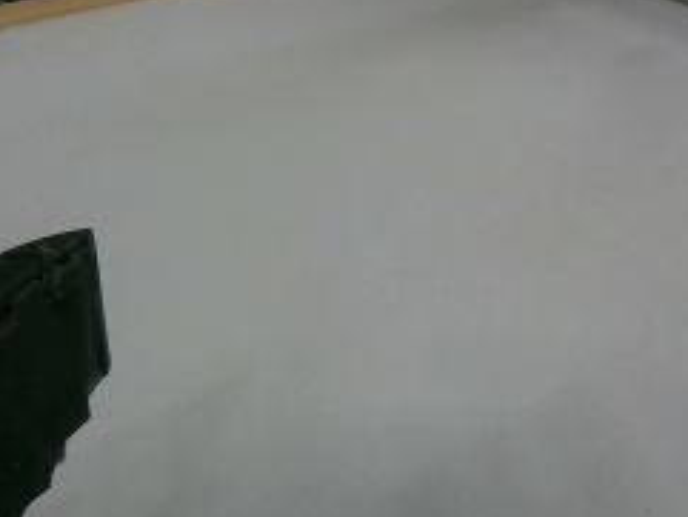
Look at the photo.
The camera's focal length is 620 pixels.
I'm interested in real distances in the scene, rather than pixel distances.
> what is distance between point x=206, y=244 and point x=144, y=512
~97 mm.
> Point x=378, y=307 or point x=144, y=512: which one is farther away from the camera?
Point x=378, y=307.
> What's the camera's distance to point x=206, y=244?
~223 mm.
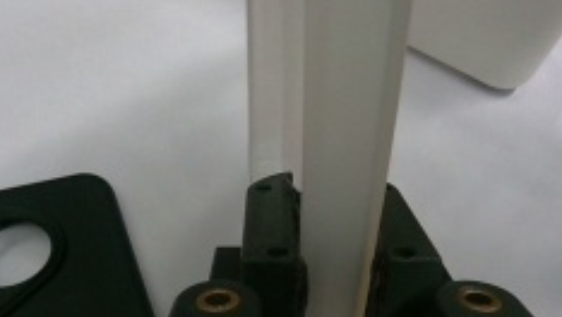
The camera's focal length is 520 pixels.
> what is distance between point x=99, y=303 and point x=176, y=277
~32 mm.
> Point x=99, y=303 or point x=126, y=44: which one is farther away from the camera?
Point x=126, y=44.
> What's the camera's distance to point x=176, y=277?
~199 mm.
